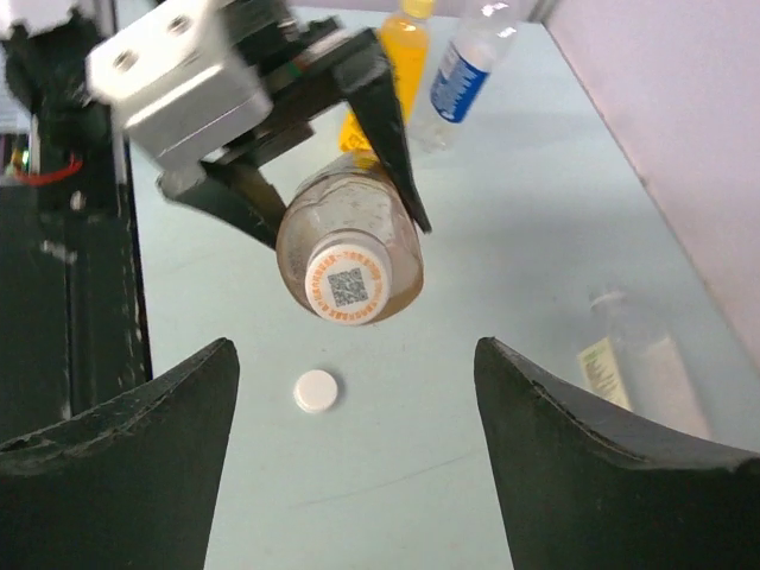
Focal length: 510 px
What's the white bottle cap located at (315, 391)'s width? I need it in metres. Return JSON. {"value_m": 0.042}
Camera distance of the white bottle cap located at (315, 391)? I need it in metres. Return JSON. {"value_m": 0.479}
